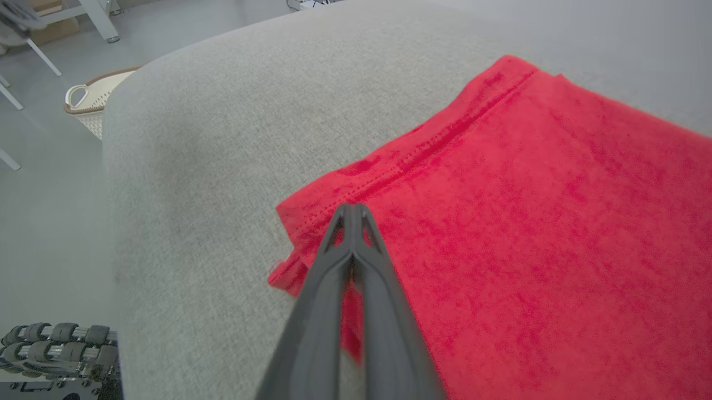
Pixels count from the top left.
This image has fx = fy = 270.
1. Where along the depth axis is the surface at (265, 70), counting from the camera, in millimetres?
About 213 millimetres from the camera.
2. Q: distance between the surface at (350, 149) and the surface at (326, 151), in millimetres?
I'd say 14 millimetres.
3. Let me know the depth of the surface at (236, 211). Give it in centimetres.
Approximately 14.3 centimetres.
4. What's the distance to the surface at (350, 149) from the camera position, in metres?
Depth: 0.156 metres.
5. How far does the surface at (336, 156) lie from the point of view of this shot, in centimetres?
Maybe 15.3 centimetres.
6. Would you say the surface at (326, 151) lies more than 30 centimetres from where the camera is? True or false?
False
